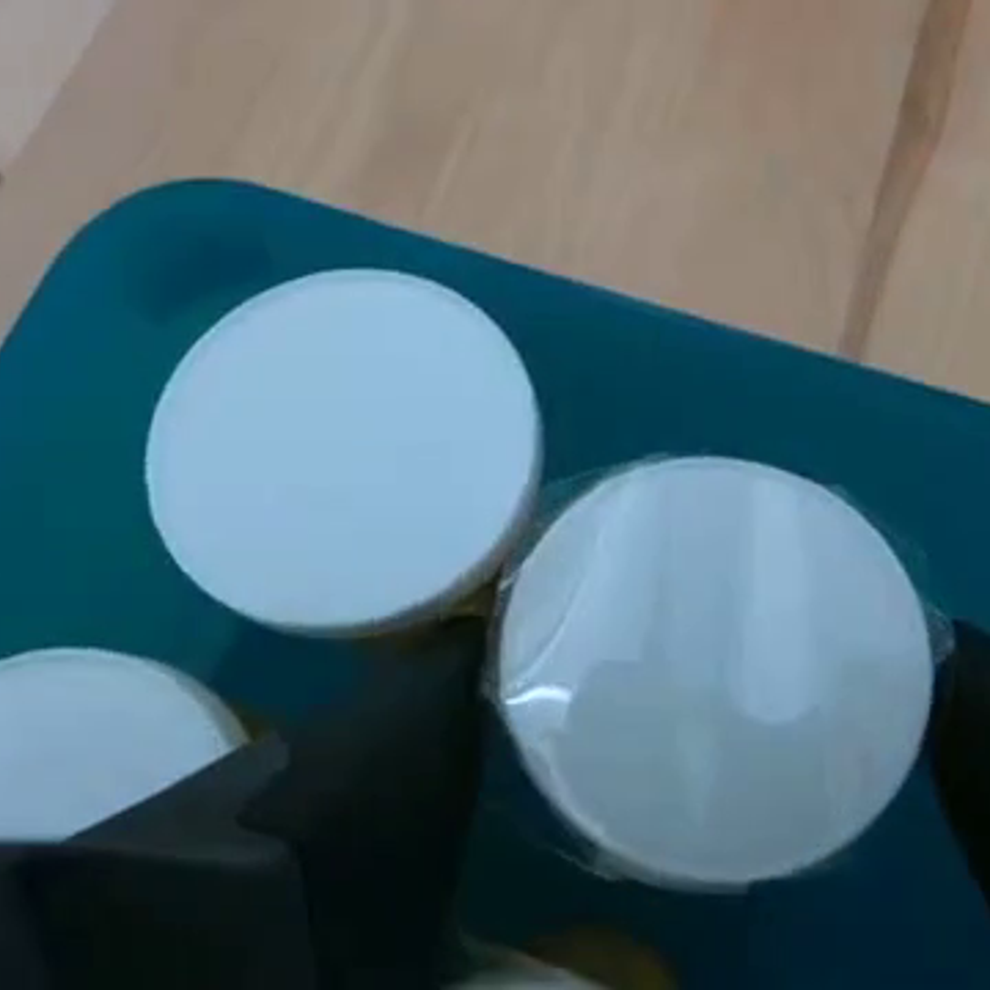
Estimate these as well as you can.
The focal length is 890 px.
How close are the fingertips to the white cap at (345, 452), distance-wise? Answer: About 4.9 centimetres
